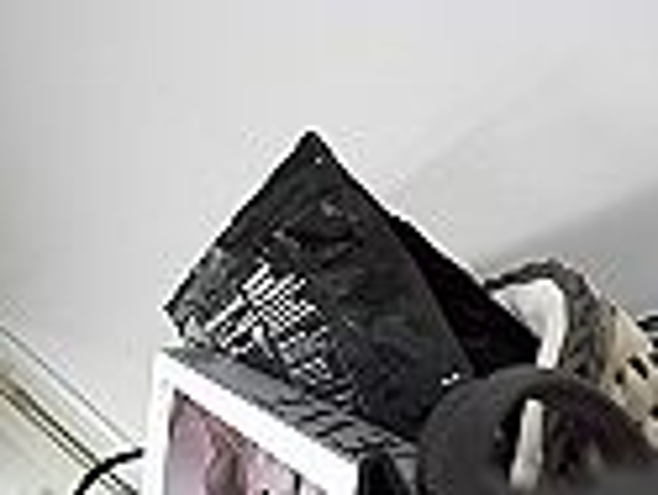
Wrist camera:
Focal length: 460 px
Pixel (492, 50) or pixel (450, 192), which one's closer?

pixel (492, 50)

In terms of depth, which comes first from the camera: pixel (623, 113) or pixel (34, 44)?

pixel (623, 113)

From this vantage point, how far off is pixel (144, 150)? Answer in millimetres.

605 mm

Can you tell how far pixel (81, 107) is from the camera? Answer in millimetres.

622 mm

